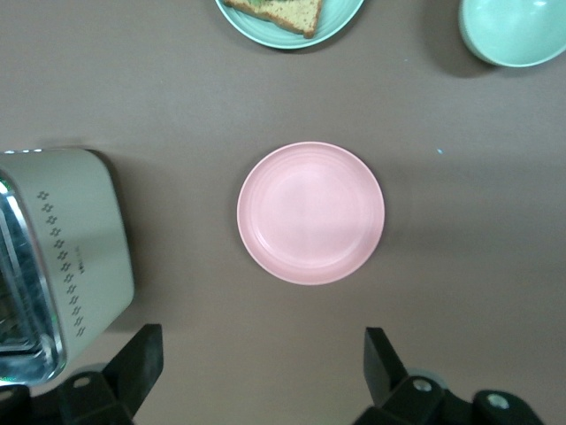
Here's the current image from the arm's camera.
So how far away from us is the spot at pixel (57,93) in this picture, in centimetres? 46.7 cm
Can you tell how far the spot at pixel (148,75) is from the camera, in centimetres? 45.5 cm
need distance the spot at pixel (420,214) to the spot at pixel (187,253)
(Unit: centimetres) 34.2 cm
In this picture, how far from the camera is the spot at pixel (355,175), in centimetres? 46.5 cm
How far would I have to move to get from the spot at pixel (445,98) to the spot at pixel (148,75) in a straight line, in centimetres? 39.2 cm
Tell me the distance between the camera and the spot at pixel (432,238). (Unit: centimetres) 48.6 cm
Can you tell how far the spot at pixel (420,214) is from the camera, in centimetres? 47.9 cm
